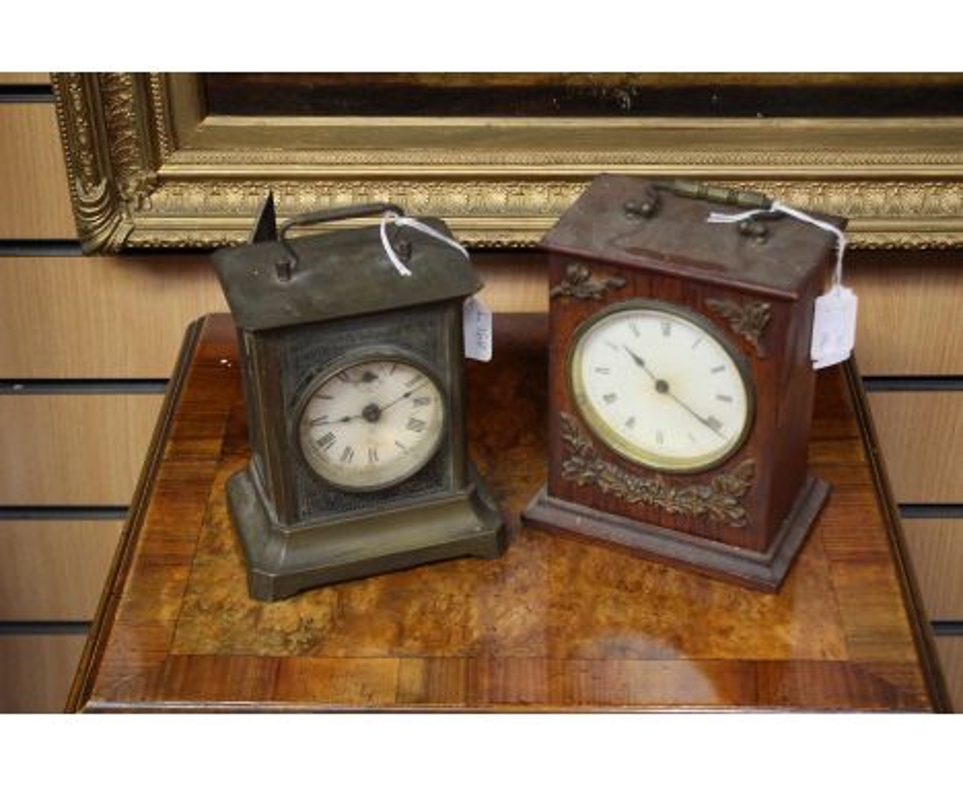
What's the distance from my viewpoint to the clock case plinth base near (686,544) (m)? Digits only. 1.27
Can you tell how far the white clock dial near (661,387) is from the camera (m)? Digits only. 1.24
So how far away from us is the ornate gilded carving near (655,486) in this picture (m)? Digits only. 1.27
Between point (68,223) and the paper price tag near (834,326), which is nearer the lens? paper price tag near (834,326)
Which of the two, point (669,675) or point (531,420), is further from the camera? point (531,420)
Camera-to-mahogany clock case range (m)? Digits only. 1.20
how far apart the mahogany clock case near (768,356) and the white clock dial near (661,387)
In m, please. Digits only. 0.07
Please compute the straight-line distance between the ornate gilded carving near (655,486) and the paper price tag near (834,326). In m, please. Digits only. 0.13
